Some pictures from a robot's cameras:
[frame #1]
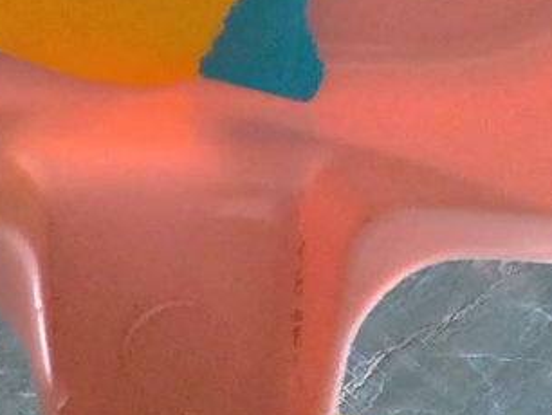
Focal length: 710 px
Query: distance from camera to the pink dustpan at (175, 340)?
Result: 6.4 cm
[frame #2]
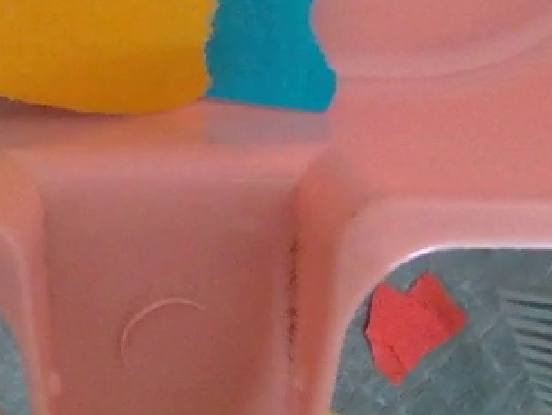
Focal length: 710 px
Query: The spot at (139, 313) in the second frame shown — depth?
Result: 6.3 cm
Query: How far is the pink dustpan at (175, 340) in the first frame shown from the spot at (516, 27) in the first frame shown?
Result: 5.1 cm
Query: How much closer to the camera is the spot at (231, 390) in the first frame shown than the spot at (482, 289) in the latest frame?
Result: 42.6 cm
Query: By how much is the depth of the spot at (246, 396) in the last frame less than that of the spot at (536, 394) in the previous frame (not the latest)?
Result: 9.1 cm
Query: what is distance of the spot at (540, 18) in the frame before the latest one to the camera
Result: 8.2 cm
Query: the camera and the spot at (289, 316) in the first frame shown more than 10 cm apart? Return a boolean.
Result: False
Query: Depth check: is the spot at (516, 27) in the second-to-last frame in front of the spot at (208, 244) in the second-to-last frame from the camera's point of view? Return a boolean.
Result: False
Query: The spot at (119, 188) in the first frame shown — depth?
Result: 6.1 cm
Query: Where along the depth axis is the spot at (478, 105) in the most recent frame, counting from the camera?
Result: 7.8 cm
